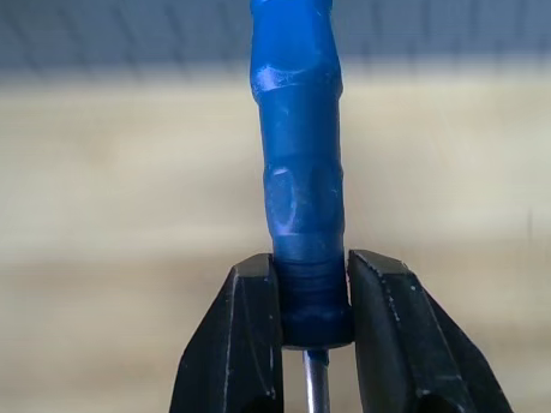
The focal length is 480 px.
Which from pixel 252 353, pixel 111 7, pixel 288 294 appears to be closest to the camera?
pixel 252 353

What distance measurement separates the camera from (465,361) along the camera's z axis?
6.7cm

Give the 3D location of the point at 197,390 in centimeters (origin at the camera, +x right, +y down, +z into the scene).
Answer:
(-1.1, 2.6, 6.4)

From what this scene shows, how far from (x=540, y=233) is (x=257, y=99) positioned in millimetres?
169

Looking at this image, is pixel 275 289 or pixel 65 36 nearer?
pixel 275 289

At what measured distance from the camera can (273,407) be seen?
0.06m

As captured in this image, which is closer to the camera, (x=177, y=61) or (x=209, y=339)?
(x=209, y=339)

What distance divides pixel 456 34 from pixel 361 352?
0.735 ft

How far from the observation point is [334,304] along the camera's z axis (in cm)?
9.4

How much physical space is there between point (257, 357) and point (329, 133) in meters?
0.05

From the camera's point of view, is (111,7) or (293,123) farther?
(111,7)

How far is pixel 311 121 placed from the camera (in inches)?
3.87

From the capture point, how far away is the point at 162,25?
247 mm

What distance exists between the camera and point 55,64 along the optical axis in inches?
10.27

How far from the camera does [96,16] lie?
0.24 m

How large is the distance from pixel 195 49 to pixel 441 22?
0.13 meters

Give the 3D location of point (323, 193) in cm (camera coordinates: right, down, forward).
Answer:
(1.0, -0.2, 9.7)

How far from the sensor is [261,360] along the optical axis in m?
0.07

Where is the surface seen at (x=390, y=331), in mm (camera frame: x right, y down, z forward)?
(18, 19, 71)

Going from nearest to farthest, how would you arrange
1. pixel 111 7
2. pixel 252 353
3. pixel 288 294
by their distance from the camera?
1. pixel 252 353
2. pixel 288 294
3. pixel 111 7

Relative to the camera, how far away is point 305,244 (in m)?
0.10
